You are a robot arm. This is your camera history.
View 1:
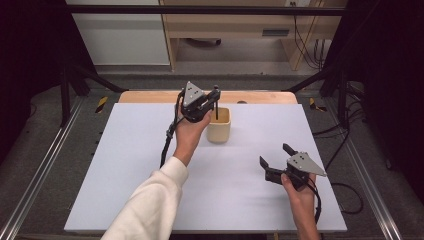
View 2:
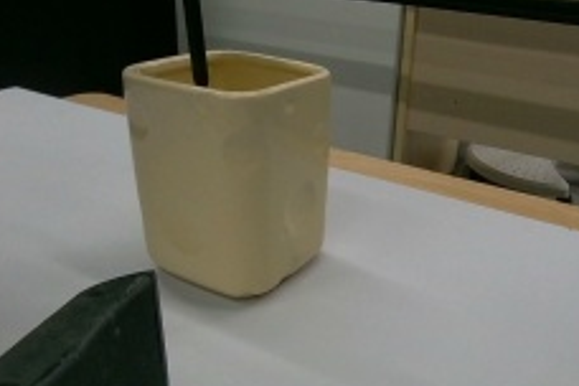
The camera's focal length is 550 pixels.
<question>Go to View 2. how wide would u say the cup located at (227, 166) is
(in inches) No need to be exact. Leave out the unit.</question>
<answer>4</answer>
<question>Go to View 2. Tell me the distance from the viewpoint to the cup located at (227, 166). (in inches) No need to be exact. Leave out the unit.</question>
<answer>10</answer>
